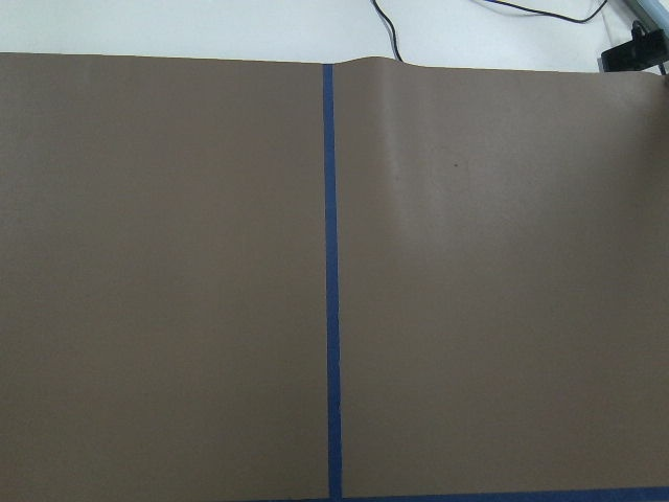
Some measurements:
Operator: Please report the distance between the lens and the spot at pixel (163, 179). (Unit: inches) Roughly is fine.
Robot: 17 inches
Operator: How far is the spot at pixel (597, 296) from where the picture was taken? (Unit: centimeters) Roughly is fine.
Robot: 42 centimeters
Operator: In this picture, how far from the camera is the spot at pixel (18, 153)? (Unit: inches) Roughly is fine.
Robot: 17 inches
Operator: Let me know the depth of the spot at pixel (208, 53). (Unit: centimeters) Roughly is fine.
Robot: 61 centimeters
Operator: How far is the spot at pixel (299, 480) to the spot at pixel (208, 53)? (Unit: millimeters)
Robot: 509 millimeters
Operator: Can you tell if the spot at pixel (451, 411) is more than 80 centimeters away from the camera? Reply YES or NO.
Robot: NO
